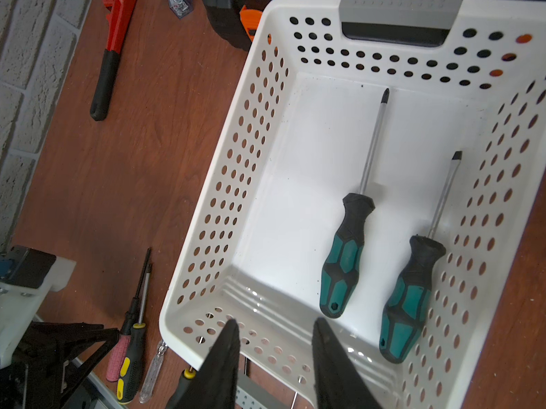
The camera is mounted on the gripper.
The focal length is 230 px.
Query: What distance is there between the bin seen at x=223, y=198 and the spot at x=531, y=32? Tell me briefly.
Result: Estimated: 0.242 metres.
Query: camera distance: the bin seen at x=223, y=198 less than the spot at x=269, y=165? Return a boolean.
Result: True
Query: For this image, is the camera closer to the spot at x=239, y=317 or not, when compared with the spot at x=109, y=218? Return a boolean.
Result: True
Query: am i right that the spot at x=531, y=32 is further from camera than the spot at x=437, y=85
Return a boolean.
Result: False
Query: So how far away from us is the spot at x=528, y=58 in this picture? Tell me briefly.
Result: About 0.150 metres from the camera.
Query: What's the camera depth reading for the spot at x=371, y=179? Tell me briefly.
Result: It's roughly 0.227 metres from the lens.
Query: Estimate the real-world distance between the spot at x=109, y=218 and the spot at x=371, y=179. Tell me briefly.
Result: Around 0.376 metres, point to point.
